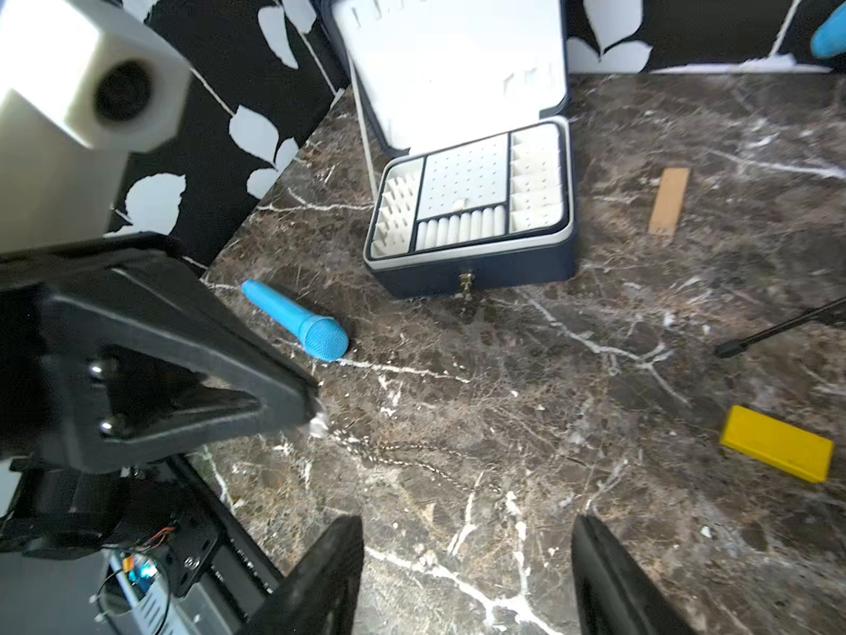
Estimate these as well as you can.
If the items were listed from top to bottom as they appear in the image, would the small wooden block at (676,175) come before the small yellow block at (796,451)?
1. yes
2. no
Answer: 1
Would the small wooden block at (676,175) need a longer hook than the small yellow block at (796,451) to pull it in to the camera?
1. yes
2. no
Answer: 1
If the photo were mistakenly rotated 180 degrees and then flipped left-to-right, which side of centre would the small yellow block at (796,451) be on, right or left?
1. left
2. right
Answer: 2
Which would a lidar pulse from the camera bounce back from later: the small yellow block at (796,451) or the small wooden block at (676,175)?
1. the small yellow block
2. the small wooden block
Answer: 2
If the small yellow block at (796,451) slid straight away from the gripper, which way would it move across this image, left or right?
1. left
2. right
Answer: 2
